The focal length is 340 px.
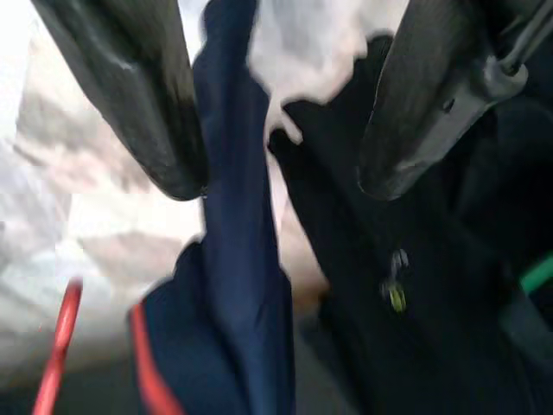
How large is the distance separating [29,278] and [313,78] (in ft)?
3.230

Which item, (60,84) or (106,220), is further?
(106,220)

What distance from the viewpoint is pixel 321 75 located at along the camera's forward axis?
0.816 m

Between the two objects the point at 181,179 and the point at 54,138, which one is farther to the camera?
the point at 54,138

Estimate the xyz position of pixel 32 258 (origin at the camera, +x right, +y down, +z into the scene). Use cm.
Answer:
(-68.9, 12.6, 96.3)

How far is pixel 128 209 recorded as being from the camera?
0.933 meters

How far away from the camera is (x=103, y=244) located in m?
0.988

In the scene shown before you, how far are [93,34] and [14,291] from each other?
4.121 feet

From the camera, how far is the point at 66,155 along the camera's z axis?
2.625 feet

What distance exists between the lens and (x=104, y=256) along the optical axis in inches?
40.09

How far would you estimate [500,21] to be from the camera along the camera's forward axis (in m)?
0.095

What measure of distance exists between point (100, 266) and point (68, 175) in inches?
12.99

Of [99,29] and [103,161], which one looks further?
[103,161]

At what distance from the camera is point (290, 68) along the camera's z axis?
2.585 ft

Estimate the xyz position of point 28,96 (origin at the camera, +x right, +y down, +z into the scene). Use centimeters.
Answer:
(-51.0, -24.1, 70.3)

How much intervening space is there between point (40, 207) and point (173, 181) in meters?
0.977

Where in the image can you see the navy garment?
[243, 286]

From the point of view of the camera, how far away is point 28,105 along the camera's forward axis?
712 mm
